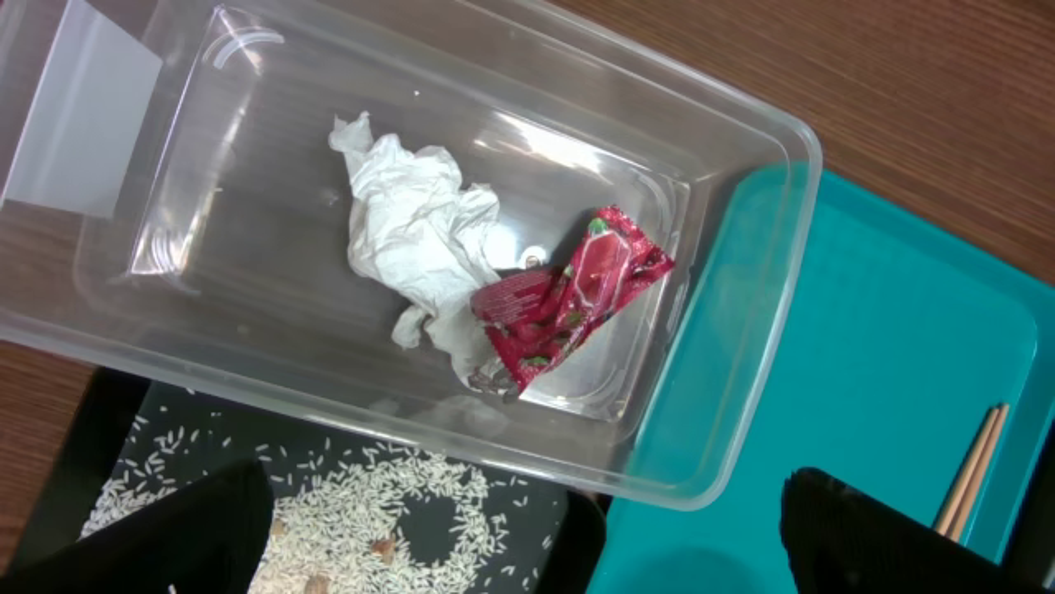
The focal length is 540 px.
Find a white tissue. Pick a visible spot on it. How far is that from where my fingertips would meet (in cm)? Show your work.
Where the fingertips would meet: pixel (523, 488), depth ≈ 9.5 cm
White tissue: pixel (419, 223), depth ≈ 26.2 cm
Forward = object depth - fingertip depth = 26.2 - 9.5 = 16.7 cm
Right of the fingertips ≈ -5.2 cm
Down from the fingertips ≈ -7.0 cm
Straight-line distance = √(forward² + right² + down²) = √(16.7² + (-5.2)² + (-7.0)²) = 18.8 cm
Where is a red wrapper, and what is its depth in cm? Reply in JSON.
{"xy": [548, 306], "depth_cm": 29.3}
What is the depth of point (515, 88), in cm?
31.3
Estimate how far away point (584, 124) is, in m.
0.324
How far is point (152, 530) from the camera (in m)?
0.066
